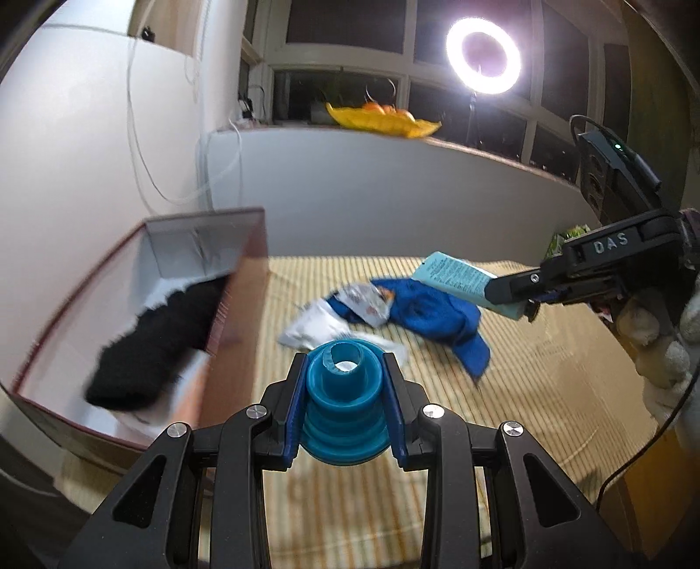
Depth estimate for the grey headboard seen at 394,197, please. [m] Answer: 0.658 meters
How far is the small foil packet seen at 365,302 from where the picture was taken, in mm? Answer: 309 millimeters
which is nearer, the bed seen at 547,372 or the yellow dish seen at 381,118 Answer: The bed
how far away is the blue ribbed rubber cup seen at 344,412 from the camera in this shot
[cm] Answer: 9.3 centimeters
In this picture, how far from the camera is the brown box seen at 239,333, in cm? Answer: 19.8 centimeters
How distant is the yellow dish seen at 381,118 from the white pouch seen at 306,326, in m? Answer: 0.514 meters
